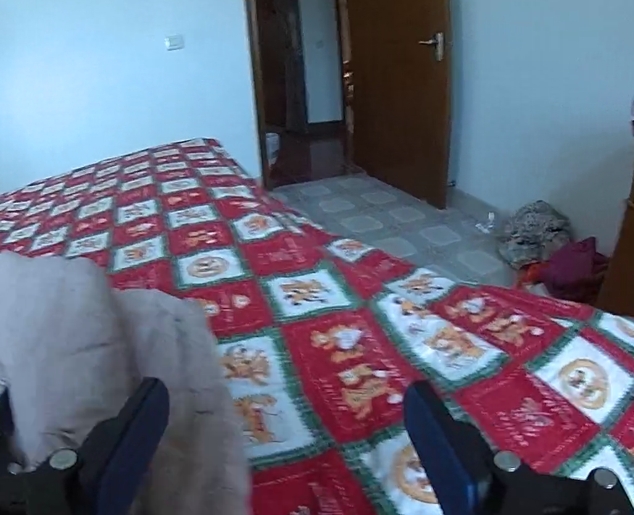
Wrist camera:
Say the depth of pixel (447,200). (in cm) 215.8 cm.
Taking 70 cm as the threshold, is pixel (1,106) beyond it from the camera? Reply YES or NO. YES.
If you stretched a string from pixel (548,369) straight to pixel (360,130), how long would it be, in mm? 2670 mm.
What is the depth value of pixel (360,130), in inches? 107.5 in.
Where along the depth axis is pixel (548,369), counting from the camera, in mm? 277 mm.
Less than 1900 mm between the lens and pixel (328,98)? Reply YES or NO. NO.
